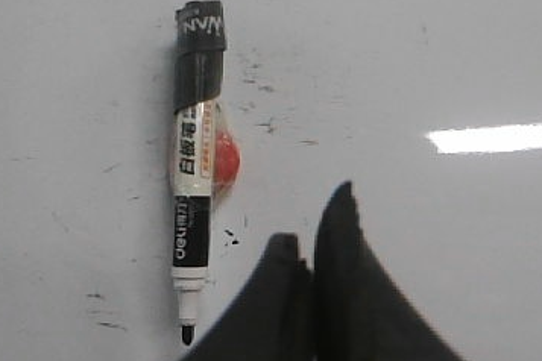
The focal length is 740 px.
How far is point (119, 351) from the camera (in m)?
0.319
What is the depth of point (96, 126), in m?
0.327
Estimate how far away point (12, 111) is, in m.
0.327
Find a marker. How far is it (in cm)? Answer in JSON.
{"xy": [202, 43], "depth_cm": 30.2}
